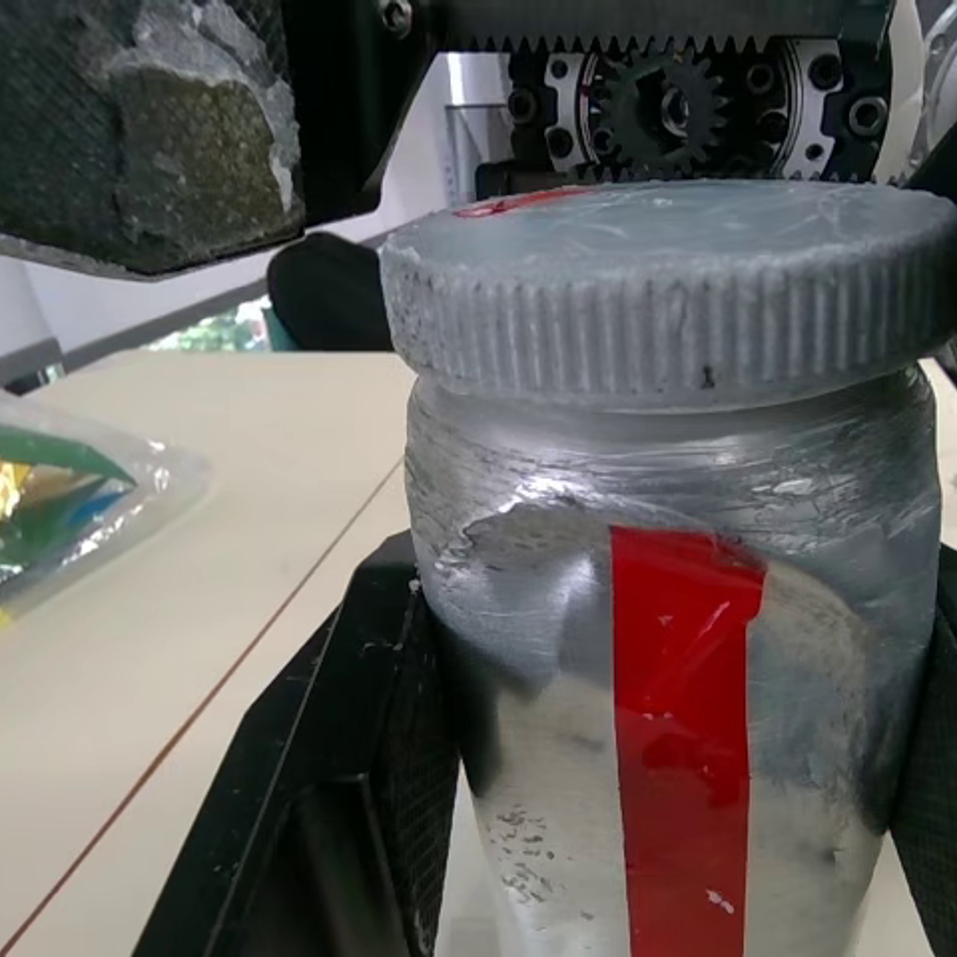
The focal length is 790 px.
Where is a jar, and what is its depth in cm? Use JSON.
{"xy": [672, 449], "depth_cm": 5.7}
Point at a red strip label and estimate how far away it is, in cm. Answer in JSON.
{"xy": [686, 589], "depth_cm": 5.9}
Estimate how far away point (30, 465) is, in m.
0.357
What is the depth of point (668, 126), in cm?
11.3
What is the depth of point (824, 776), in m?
0.068
